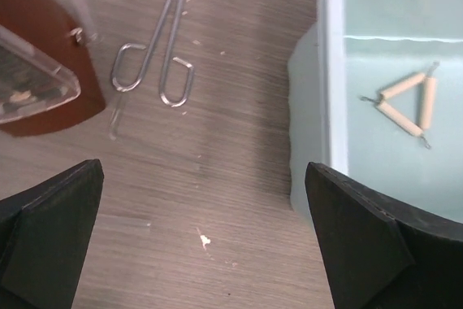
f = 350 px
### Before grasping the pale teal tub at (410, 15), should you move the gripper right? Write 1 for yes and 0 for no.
1

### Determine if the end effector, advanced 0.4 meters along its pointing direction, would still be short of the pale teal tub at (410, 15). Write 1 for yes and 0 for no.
0

